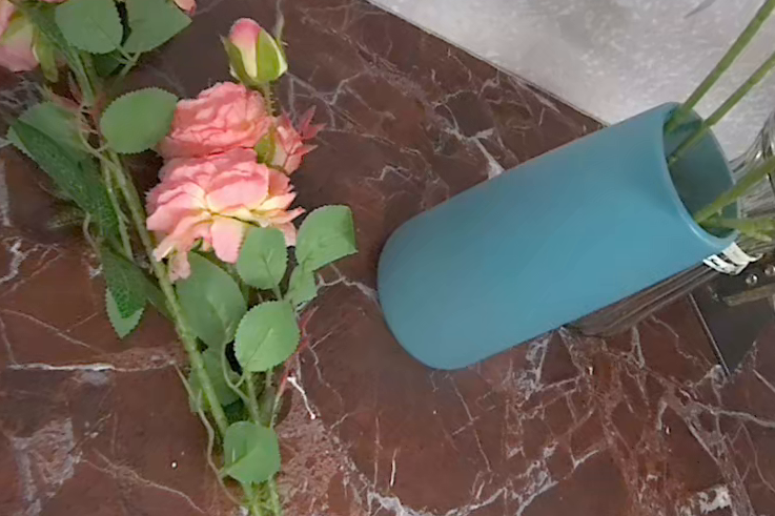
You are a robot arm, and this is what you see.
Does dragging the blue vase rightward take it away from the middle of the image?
Yes
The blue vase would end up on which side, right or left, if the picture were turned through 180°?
Left
